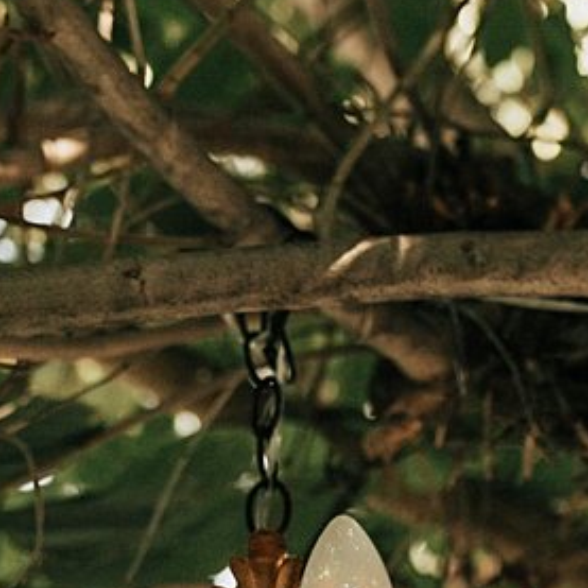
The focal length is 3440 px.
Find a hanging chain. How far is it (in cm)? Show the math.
Location: (268, 414)
Edge pixels: (266, 310), (270, 529)
Apparent size = sqrt((270 - 266)**2 + (529 - 310)**2) = 219 px
Actual size ~ 9.7 cm
Depth = focal length * actual size / apparent size = 3440 * 9.7 / 219 = 152.4 cm
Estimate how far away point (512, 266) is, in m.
1.522
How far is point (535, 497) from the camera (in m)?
2.052
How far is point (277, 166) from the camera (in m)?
1.770
